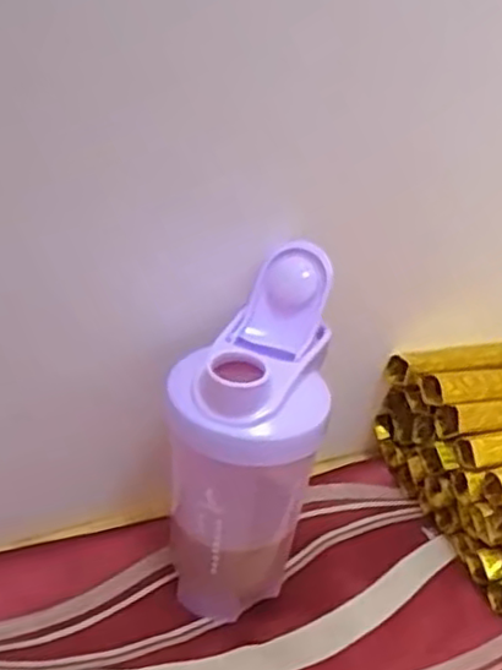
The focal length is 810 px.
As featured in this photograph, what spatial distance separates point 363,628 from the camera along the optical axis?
47.7 centimetres

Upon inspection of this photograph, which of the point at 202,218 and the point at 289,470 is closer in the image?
the point at 289,470

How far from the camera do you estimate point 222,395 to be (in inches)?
15.52

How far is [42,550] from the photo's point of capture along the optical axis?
1.613 feet

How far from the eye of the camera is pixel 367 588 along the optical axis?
504mm

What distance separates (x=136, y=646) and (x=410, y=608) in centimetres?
17.5

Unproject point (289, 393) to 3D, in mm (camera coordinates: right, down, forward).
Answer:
(19, 30, 406)

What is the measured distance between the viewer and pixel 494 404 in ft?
1.814

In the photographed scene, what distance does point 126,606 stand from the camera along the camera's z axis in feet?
1.548

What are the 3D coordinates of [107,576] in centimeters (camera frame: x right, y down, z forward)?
(-8.9, 15.0, 48.5)

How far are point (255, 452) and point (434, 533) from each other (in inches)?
8.57

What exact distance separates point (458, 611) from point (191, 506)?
19.8 cm

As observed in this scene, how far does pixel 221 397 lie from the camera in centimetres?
39.5

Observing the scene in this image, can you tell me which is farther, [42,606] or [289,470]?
[42,606]

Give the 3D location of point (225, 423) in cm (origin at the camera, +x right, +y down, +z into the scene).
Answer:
(-1.2, 4.4, 39.5)

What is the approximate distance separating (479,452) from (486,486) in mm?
23

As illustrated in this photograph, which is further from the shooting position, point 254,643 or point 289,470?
point 254,643

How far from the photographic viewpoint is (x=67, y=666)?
0.431 meters

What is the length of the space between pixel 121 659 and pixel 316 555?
5.94 inches

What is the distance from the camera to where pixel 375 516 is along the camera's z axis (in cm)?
56.6

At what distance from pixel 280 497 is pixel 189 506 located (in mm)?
50
